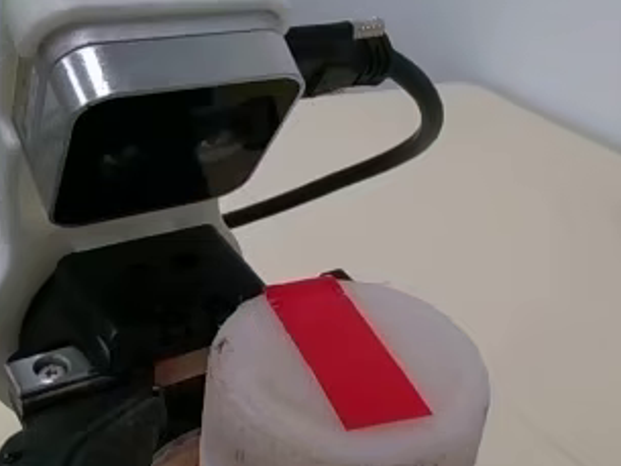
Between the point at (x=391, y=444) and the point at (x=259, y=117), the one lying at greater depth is the point at (x=259, y=117).
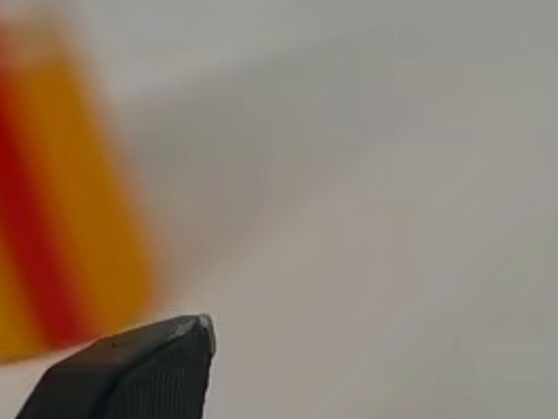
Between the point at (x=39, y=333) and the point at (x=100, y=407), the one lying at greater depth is the point at (x=39, y=333).
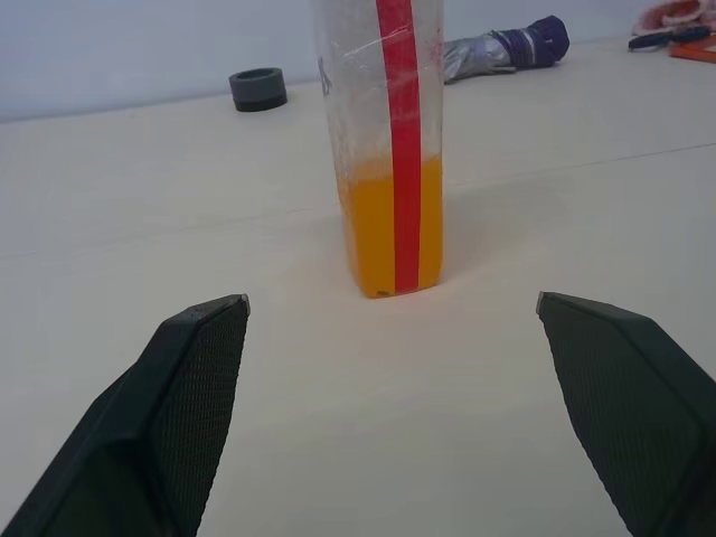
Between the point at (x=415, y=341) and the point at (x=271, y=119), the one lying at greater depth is the point at (x=271, y=119).
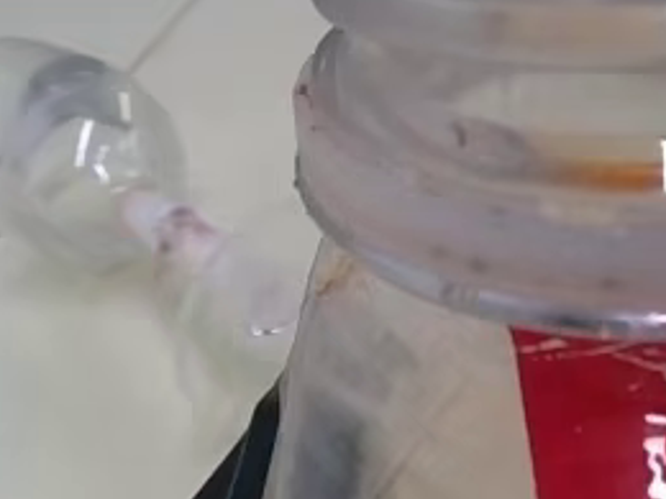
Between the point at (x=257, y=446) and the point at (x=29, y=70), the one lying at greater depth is the point at (x=29, y=70).
